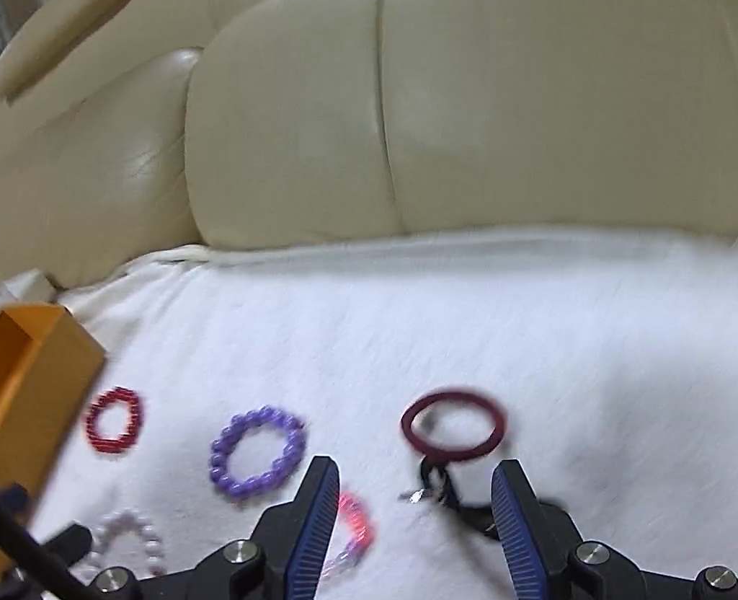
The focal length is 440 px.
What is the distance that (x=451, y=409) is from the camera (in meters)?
0.211

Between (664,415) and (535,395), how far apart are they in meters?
0.068

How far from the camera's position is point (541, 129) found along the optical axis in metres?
0.265

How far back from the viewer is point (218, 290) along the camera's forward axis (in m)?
0.365

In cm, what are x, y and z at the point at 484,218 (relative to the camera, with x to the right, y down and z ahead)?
(8.0, -5.8, 30.0)

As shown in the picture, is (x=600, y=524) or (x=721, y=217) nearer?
(x=600, y=524)

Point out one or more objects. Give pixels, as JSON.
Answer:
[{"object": "dark maroon ring bangle", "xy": [454, 428]}]

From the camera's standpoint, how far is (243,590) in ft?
0.219

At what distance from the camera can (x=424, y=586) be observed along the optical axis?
0.151 meters

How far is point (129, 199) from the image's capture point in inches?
17.58

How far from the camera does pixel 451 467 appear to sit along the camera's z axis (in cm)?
18.7

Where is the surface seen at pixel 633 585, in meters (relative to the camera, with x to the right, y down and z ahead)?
(0.046, 0.050, 0.056)

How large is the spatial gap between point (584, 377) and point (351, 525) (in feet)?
0.445

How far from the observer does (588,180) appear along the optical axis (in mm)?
266

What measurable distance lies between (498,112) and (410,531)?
10.11 inches

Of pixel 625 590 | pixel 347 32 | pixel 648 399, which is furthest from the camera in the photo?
pixel 347 32

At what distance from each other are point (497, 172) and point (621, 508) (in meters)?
0.221

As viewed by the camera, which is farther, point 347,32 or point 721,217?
point 347,32
